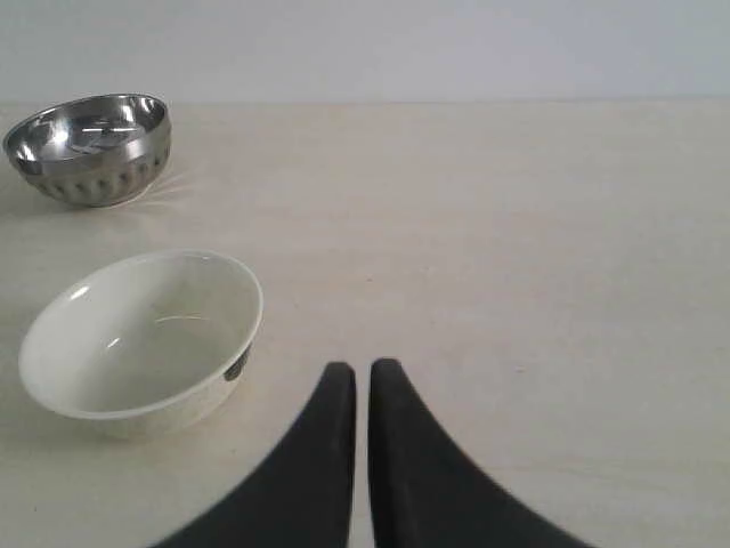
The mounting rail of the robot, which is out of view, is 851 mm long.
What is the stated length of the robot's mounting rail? 851 mm
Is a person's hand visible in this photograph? No, none is visible.
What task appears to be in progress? Possibly handling bowls, though this is unclear.
Estimate how far from the lens the white bowl at (143, 339) is. (in inches) Digits only. 14
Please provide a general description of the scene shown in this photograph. A white bowl and a shiny metal bowl with a dimpled exterior rest on the left side of a pale, wood-like surface. Two dark gripper fingers extend into view from the bottom edge, and the right side of the surface is empty. A plain, light-coloured background is visible along the top.
